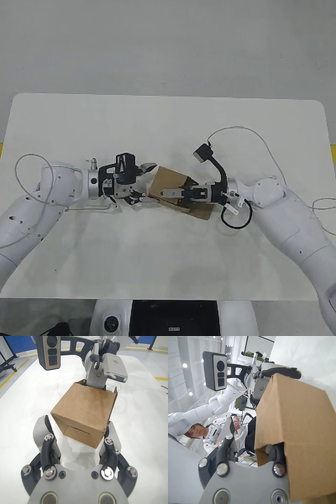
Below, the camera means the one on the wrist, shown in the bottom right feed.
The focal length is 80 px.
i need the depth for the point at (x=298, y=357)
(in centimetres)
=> about 15.9 cm
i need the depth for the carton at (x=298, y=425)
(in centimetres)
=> about 6.7 cm
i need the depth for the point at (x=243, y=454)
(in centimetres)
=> about 84.1 cm
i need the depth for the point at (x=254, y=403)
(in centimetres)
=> about 17.5 cm
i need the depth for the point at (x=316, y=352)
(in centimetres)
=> about 11.0 cm
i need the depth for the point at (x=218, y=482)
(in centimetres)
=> about 5.4 cm
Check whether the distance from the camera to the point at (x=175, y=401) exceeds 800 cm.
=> no
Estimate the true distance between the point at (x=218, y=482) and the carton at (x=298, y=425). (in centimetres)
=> about 7.9 cm
